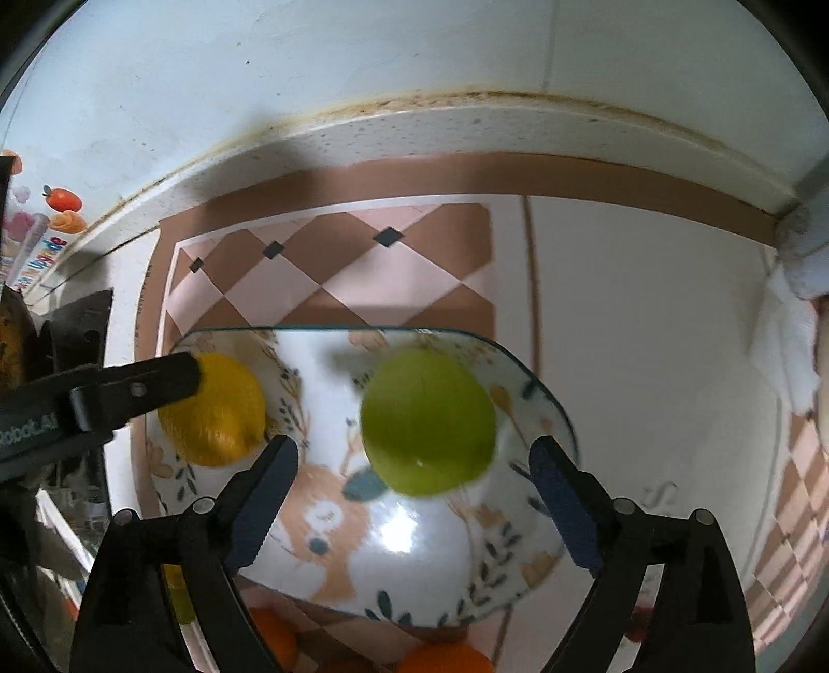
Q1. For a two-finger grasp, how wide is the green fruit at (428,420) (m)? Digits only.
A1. 0.053

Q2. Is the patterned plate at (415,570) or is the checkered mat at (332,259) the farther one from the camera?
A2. checkered mat

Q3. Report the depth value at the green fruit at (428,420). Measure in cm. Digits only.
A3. 11.3

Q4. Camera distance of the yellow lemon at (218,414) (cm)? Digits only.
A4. 12.5

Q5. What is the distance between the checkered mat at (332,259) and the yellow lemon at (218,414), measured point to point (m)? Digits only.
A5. 0.115

